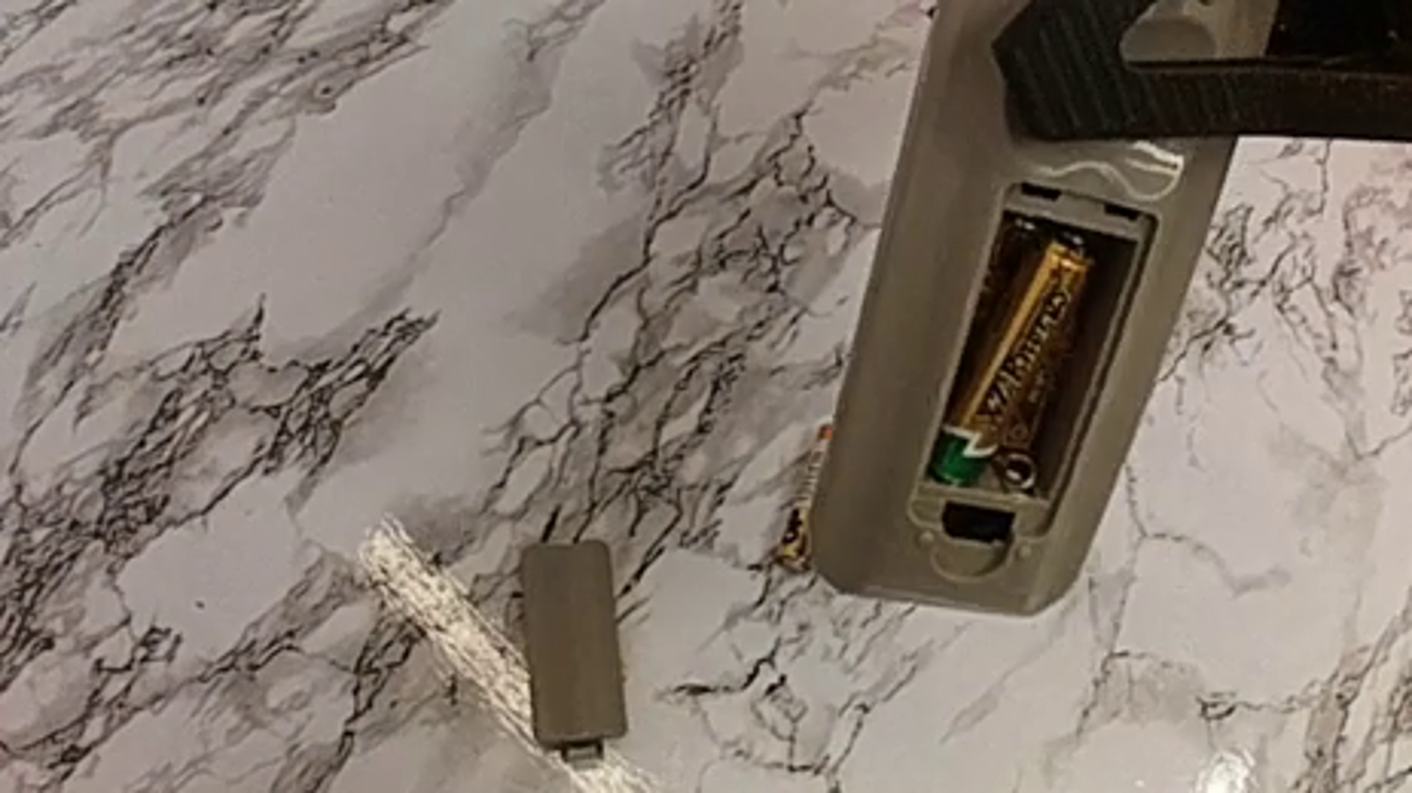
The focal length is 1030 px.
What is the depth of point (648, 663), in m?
0.261
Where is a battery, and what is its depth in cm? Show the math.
Pixel: (1026, 333)
Opposite edges: (937, 476), (1078, 248)
Apparent size = sqrt((1078 - 937)^2 + (476 - 248)^2) = 268 px
Physical size ≈ 4.2 cm
Distance from the camera = focal length * physical size / apparent size = 1030 * 4.2 / 268 = 16.1 cm
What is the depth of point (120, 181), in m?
0.310
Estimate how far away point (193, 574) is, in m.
0.251
